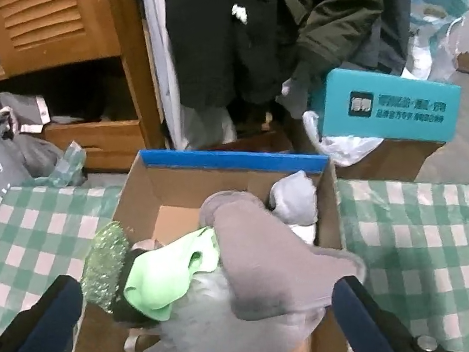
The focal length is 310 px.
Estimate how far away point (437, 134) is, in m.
0.527
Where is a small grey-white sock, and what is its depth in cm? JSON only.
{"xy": [295, 193], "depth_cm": 31.7}
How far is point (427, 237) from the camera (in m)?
0.352
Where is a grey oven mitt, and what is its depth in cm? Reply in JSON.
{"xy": [267, 258], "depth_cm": 22.9}
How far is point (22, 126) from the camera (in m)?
0.836
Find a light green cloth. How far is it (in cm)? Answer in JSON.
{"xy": [167, 273], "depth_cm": 24.3}
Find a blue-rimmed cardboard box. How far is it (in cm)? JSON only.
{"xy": [232, 158], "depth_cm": 33.6}
